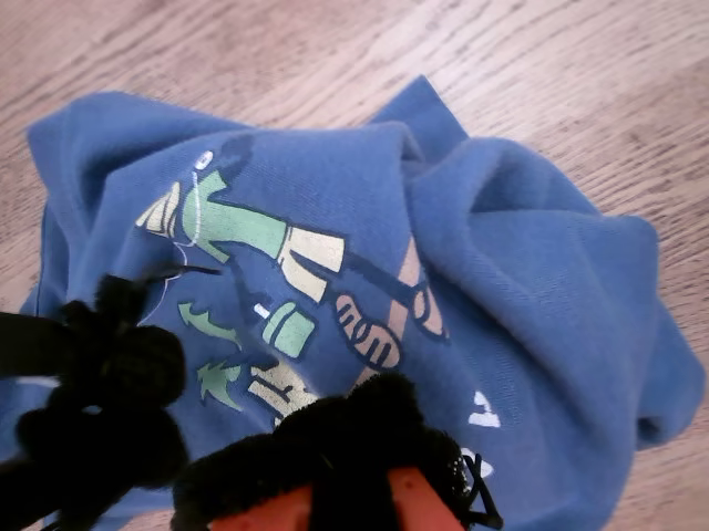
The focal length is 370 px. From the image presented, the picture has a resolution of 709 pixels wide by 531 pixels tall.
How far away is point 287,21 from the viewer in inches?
7.22

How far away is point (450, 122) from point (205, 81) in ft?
0.405

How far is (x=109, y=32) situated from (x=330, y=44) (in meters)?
0.121

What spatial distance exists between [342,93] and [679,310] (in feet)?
0.594

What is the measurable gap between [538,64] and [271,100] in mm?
123

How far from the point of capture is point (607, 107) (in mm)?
162

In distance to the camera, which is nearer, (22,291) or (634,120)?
(634,120)

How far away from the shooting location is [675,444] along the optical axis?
0.165 meters

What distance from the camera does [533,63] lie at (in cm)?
16.6

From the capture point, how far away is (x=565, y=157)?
6.59 inches

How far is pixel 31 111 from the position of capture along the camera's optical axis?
0.697ft

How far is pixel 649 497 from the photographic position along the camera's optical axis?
16.7cm

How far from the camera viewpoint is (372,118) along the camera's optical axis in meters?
0.176

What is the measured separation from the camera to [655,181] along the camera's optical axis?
162mm

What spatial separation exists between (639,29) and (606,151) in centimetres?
5.3

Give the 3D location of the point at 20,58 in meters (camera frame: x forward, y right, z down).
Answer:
(0.211, -0.172, -0.118)

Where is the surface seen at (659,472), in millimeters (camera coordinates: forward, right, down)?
(166, 153, 95)

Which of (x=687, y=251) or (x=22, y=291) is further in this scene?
(x=22, y=291)

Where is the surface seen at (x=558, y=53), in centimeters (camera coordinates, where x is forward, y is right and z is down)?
(16.4, 10.3, -9.2)

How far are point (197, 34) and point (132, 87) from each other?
0.045 m
